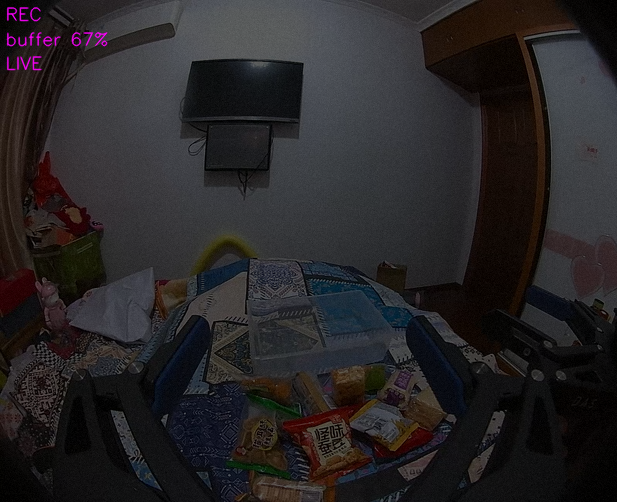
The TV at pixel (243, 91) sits 116 cm from the camera.
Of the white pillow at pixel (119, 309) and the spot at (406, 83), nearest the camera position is the white pillow at pixel (119, 309).
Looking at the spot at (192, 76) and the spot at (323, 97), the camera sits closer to the spot at (192, 76).
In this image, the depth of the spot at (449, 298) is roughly 193 cm.
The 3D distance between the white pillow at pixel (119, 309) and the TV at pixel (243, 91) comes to 132 cm.
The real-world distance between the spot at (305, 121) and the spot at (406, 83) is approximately 92 cm.
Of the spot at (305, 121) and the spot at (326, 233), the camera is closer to the spot at (305, 121).
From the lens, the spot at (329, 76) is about 131 cm away.
